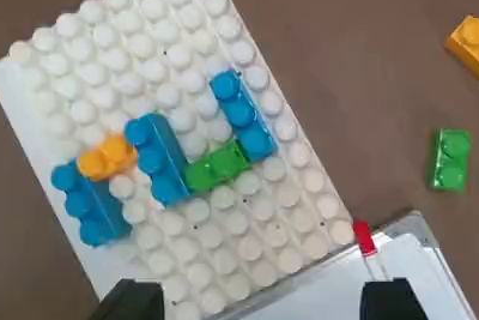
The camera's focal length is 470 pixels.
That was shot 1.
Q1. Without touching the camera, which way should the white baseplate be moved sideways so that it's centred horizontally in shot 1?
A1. right

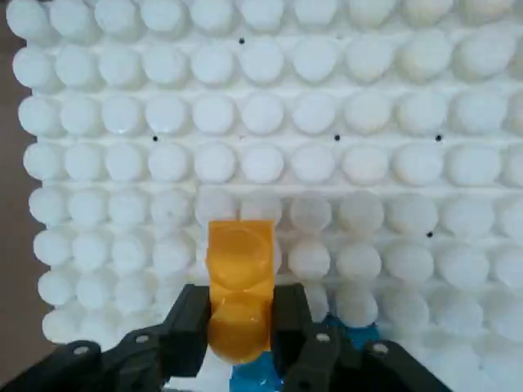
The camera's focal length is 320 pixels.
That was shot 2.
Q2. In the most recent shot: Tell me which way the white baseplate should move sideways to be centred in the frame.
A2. left

